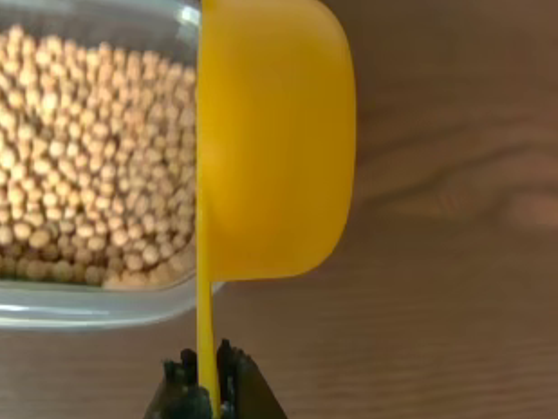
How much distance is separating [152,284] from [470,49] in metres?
0.227

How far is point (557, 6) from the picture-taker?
356 mm

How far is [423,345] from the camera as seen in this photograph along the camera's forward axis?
0.294m

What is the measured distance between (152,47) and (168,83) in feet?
0.049

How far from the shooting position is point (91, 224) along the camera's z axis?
8.27 inches

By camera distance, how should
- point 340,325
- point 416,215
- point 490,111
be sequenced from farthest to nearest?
point 490,111
point 416,215
point 340,325

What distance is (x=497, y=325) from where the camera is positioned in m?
0.308

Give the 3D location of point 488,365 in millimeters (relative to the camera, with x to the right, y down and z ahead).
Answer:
(101, 76, 303)

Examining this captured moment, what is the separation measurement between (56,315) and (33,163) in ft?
0.198

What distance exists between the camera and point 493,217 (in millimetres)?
319

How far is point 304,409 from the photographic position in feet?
0.887

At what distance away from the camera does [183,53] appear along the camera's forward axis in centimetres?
22.1

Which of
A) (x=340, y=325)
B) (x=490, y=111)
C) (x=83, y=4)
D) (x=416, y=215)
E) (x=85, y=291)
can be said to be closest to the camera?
(x=85, y=291)

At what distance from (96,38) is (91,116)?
0.031 meters

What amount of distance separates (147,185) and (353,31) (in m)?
0.155

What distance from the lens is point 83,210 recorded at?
21.2cm

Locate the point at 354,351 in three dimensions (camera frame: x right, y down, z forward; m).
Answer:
(0.034, 0.066, 0.283)

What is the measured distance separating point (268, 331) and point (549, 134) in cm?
19.1

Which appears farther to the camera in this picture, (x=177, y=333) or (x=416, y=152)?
(x=416, y=152)

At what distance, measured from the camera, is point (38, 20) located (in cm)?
20.7

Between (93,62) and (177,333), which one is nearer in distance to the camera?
(93,62)

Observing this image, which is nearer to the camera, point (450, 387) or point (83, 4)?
point (83, 4)

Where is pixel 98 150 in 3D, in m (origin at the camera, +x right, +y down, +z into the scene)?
(-0.068, -0.022, 0.214)
